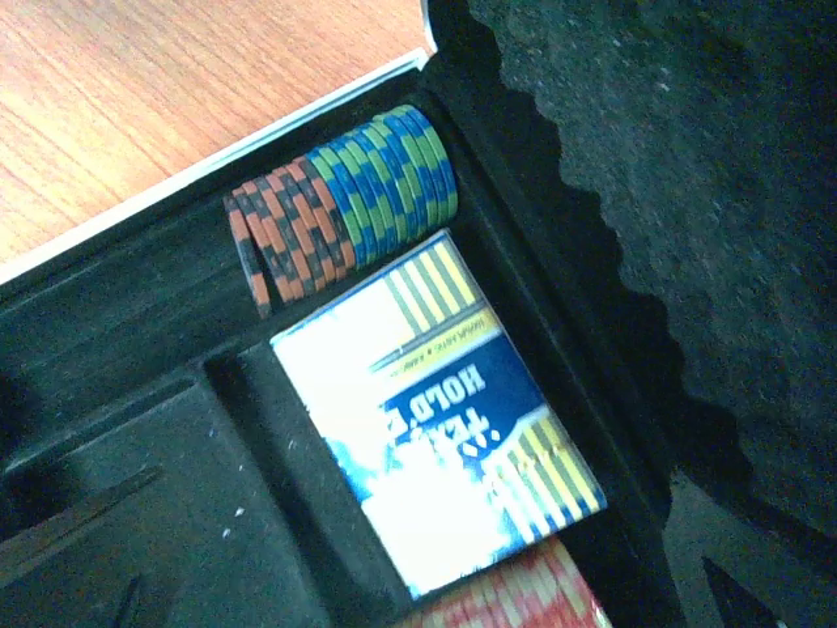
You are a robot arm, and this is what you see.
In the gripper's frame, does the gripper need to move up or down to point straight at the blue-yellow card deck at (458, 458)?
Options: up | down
down
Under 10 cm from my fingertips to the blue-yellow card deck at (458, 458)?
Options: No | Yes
Yes
